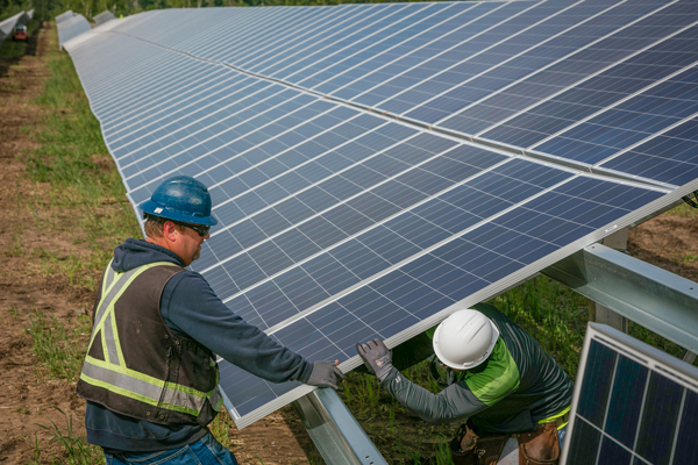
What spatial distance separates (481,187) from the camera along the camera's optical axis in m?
5.62

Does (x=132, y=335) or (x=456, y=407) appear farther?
(x=456, y=407)

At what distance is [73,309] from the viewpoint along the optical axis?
31.9 feet

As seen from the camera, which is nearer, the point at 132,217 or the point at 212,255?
the point at 212,255

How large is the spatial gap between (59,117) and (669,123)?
81.1ft

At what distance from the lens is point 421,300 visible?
4410mm

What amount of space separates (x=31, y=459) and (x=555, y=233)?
5.54 meters

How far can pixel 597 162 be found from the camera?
207 inches

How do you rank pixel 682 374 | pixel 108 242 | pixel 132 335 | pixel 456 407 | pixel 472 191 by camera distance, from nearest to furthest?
pixel 682 374 < pixel 132 335 < pixel 456 407 < pixel 472 191 < pixel 108 242

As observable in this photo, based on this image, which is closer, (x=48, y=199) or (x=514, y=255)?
(x=514, y=255)

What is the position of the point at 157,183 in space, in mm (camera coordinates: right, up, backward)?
(-2737, 707, -8648)

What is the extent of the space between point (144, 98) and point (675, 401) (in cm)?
1484

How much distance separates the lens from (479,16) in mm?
11125

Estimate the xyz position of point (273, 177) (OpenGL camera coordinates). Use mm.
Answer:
(-947, 697, -7629)

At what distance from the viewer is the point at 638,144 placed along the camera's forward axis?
527cm

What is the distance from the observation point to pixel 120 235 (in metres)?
12.8

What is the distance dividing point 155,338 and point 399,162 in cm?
391

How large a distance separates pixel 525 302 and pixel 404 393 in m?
5.02

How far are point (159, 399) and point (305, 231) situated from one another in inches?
106

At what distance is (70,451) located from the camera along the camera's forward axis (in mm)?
5953

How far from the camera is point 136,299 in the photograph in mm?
3514

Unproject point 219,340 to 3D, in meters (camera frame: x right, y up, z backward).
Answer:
(-0.75, -0.62, -3.47)

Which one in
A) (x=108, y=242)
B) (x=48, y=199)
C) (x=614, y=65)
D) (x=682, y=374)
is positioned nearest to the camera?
(x=682, y=374)
